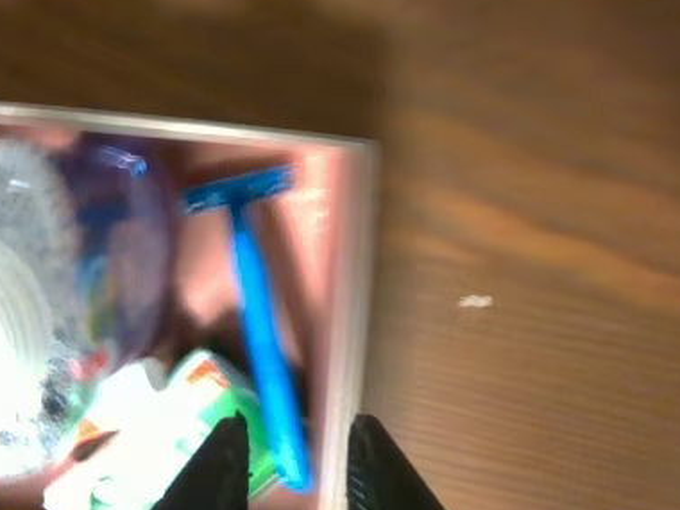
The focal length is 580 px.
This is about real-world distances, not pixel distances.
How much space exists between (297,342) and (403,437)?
6.1cm

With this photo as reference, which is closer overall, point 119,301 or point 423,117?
point 119,301

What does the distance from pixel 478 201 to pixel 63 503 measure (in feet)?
0.63

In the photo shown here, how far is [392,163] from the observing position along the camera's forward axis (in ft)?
0.73

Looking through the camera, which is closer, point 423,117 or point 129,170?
point 129,170

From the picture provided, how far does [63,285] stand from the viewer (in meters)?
0.12

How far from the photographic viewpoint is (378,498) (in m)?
0.07

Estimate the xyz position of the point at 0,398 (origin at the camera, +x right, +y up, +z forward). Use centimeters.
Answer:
(-6.0, -2.5, 9.8)

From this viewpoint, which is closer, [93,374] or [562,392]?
[93,374]

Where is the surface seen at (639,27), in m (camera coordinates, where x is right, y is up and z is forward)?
(0.111, 0.085, 0.222)

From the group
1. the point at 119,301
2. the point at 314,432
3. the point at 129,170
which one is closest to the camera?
the point at 119,301

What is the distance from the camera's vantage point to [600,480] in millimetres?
253

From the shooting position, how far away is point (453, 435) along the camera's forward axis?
244mm

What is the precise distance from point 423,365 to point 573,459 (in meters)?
0.08

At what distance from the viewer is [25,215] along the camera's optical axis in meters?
0.12

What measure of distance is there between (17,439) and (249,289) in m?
0.10

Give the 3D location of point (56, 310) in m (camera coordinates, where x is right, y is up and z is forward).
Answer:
(-0.058, -0.011, 0.114)

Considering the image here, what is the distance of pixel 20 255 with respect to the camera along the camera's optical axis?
0.11 meters

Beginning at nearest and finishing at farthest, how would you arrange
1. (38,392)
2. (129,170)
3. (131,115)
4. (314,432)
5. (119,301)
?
(38,392) < (119,301) < (129,170) < (131,115) < (314,432)

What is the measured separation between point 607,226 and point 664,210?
2.3cm

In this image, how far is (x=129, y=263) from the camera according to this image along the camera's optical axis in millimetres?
166

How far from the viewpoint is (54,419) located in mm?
124

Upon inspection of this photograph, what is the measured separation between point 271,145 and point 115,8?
7.5 centimetres
